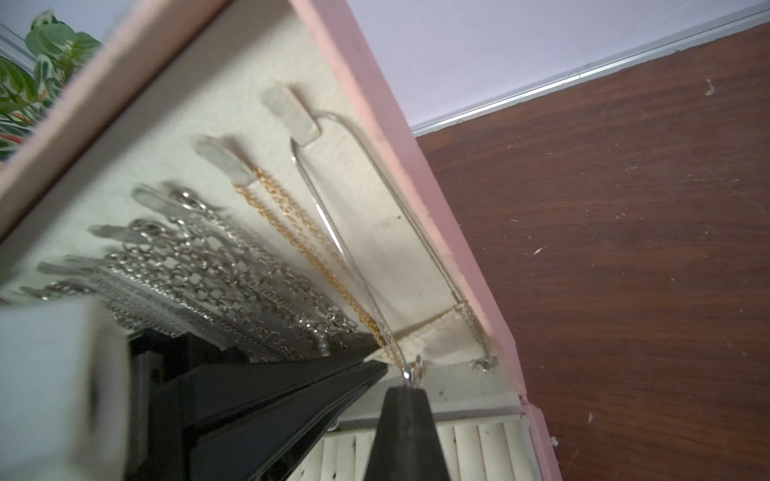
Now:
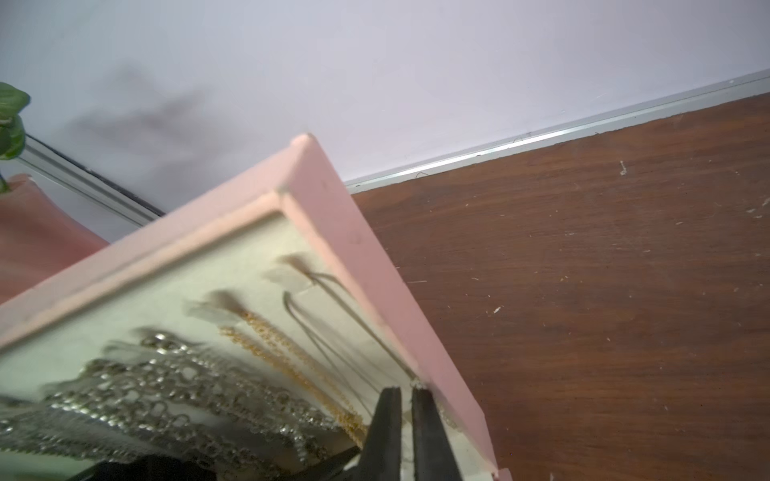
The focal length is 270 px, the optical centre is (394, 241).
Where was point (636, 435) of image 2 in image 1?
[700, 381]
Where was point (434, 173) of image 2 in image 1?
[474, 118]
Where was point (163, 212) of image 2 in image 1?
hidden
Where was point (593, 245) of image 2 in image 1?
[661, 179]
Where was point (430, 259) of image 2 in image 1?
[466, 203]
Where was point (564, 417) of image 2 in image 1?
[610, 359]
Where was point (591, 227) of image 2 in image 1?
[660, 159]
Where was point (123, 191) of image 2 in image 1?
hidden
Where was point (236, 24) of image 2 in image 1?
out of view
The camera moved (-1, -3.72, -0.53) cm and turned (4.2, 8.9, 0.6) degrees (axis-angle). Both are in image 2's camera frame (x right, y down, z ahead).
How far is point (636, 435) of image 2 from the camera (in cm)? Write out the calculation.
In image 1: (700, 381)
Lens distortion: small, but non-square pixels can throw off triangulation
Estimated depth ≈ 18.6 cm
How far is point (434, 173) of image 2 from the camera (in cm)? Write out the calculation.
In image 1: (474, 118)
Lens distortion: small, but non-square pixels can throw off triangulation
Estimated depth ≈ 39.9 cm
